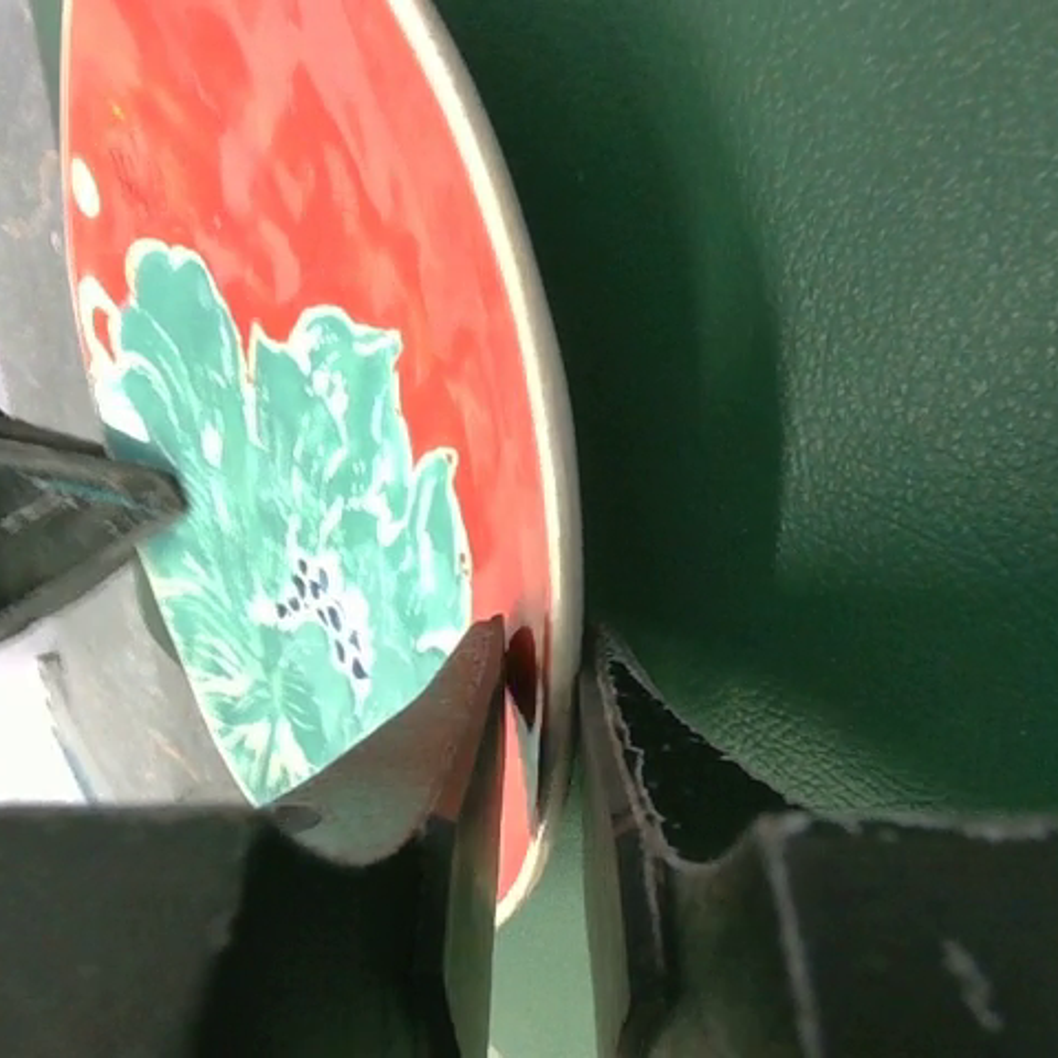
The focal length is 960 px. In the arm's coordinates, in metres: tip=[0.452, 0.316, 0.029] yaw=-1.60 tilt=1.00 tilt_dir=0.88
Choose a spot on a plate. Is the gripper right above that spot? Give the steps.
Plate: at (316, 331)
Going straight down, the gripper lands at: (614, 611)
Gap right in the picture ≈ -0.074 m
Gap up in the picture ≈ 0.040 m
Picture right, in the arm's axes = (cos(yaw), sin(yaw)) = (cos(-1.60), sin(-1.60)) = (-0.029, -1.000)
Picture up, in the arm's axes = (-sin(yaw), cos(yaw)) = (1.000, -0.029)
Move = gap right × picture right + gap up × picture up = -0.074 × (-0.029, -1.000) + 0.040 × (1.000, -0.029) = (0.042, 0.073) m
Goal = tip + move = (0.452, 0.316) + (0.042, 0.073) = (0.494, 0.389) m
Length of the move = √(0.042² + 0.073²) = 0.084 m
Lined up (within 0.02 m)? 0.084 ≥ 0.02, so no
